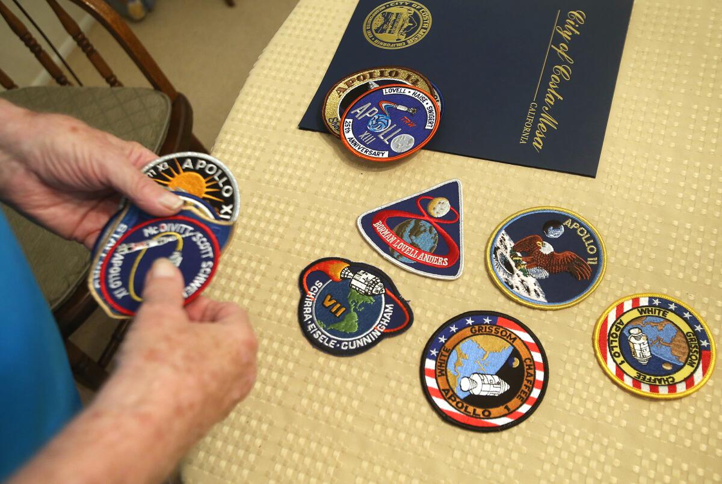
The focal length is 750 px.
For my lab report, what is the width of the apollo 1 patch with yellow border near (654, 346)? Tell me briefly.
Approximately 9.9 centimetres.
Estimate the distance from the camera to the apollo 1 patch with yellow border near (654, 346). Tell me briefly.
Close to 59.1 centimetres.
